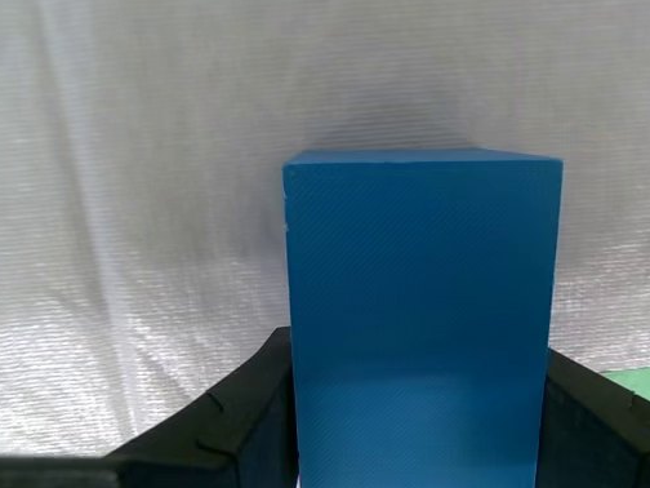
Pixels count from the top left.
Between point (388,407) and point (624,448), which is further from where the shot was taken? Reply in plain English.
Depth comparison of point (624,448) and point (388,407): the farther is point (388,407).

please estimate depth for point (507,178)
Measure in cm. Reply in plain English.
The distance between the lens and point (507,178) is 7.0cm.

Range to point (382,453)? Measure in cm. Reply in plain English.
Relative to the camera, point (382,453) sits at a depth of 8.0cm.

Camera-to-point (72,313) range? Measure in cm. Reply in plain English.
The depth of point (72,313) is 12.1cm.

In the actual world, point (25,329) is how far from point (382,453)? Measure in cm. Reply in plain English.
Going straight from point (25,329) to point (382,453) covers 9.2cm.

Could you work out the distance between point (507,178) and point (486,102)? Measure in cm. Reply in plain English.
Going straight from point (507,178) to point (486,102) covers 4.4cm.

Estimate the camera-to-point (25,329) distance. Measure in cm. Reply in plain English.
Point (25,329) appears at a camera distance of 12.2cm.

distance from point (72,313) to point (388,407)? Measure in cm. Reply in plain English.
The actual distance between point (72,313) and point (388,407) is close to 8.2cm.

